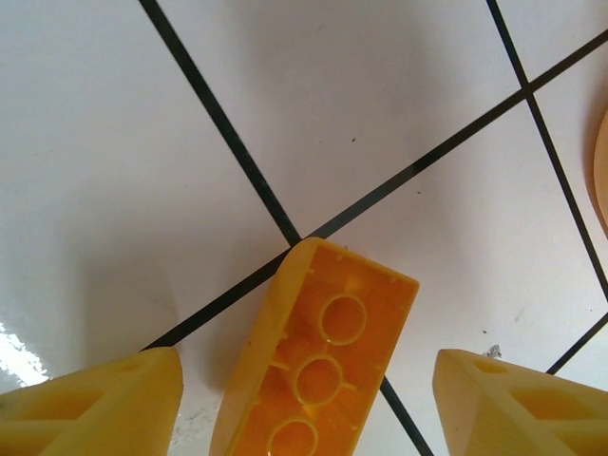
The camera is separated from the yellow lego at <319, 356> by 83 mm.
The vector from the yellow lego at <319, 356> to the surface at <229, 373> has a length of 36 mm.
The surface at <484, 181> appears at a camera distance of 129 mm.
Relative to the camera, the surface at <435, 68> sits at a depth of 120 mm.
Comparing the surface at <109, 373> with the surface at <224, 118>, the object at greater depth is the surface at <224, 118>.
In camera coordinates, the surface at <113, 356> has a depth of 96 mm.
Of the surface at <229, 373> and the surface at <120, 411>, the camera is farther from the surface at <229, 373>.
